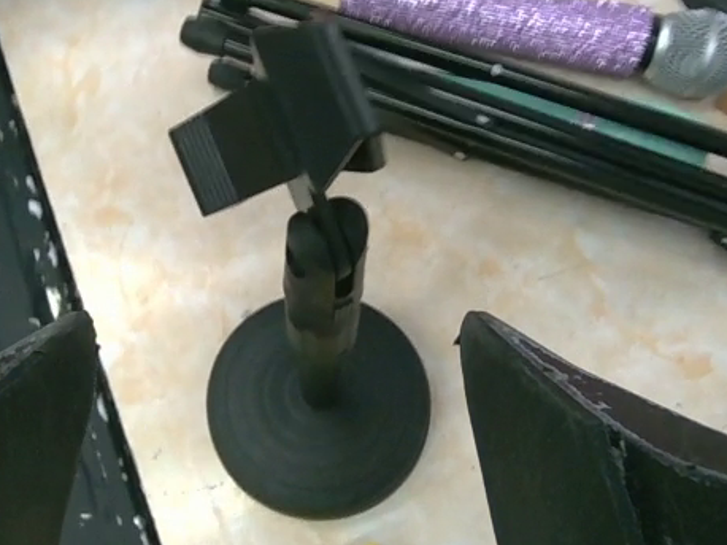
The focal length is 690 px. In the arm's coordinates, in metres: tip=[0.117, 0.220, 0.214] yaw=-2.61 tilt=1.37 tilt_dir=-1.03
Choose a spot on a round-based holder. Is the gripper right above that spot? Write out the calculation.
Round-based holder: at (318, 461)
Going straight down, the gripper lands at: (290, 474)
Gap right in the picture ≈ 0.013 m
Gap up in the picture ≈ 0.005 m
Picture right, in the arm's axes = (cos(yaw), sin(yaw)) = (cos(-2.61), sin(-2.61)) = (-0.862, -0.507)
Picture up, in the arm's axes = (-sin(yaw), cos(yaw)) = (0.507, -0.862)
Move = gap right · picture right + gap up · picture up = 0.013 · (-0.862, -0.507) + 0.005 · (0.507, -0.862) = (-0.009, -0.011) m
Target = tip + move = (0.117, 0.220) + (-0.009, -0.011) = (0.108, 0.209) m
Length of the move = √((-0.009)² + (-0.011)²) = 0.014 m
Lined up (within 0.02 m)? 0.014 < 0.02, so yes
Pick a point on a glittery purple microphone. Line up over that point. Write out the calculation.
Glittery purple microphone: at (592, 35)
Going straight down, the gripper lands at: (290, 474)
Gap right in the picture ≈ 0.175 m
Gap up in the picture ≈ 0.237 m
Picture right, in the arm's axes = (cos(yaw), sin(yaw)) = (cos(-2.61), sin(-2.61)) = (-0.862, -0.507)
Picture up, in the arm's axes = (-sin(yaw), cos(yaw)) = (0.507, -0.862)
Move = gap right · picture right + gap up · picture up = 0.175 · (-0.862, -0.507) + 0.237 · (0.507, -0.862) = (-0.031, -0.293) m
Target = tip + move = (0.117, 0.220) + (-0.031, -0.293) = (0.086, -0.073) m
Length of the move = √((-0.031)² + (-0.293)²) = 0.295 m
Already lined up (within 0.02 m)? 0.295 ≥ 0.02, so no
